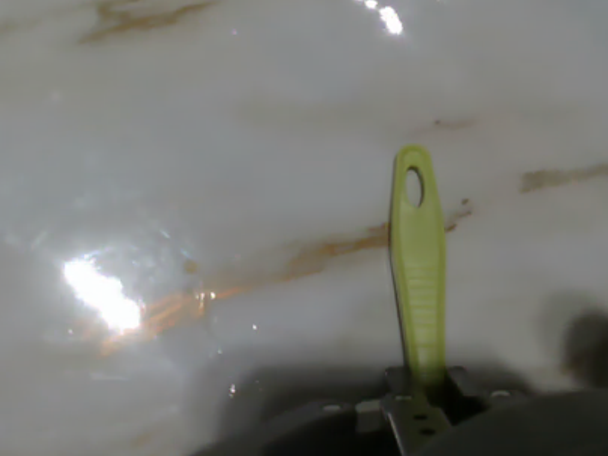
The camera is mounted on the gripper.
How far does the camera sit from the point at (264, 294)?
about 21.1 centimeters
Camera distance of the point at (289, 101)?
about 22.3 centimeters
i need the depth for the point at (528, 270)
about 22.8 centimeters
How far does the camera sit from the point at (593, 77)?
about 24.4 centimeters
Could you estimate how far the point at (399, 110) is from the camera?
about 22.9 centimeters
Estimate the distance from the camera to the point at (88, 173).
about 20.8 centimeters
Compute the depth of the point at (250, 381) in camera coordinates.
about 20.6 centimeters
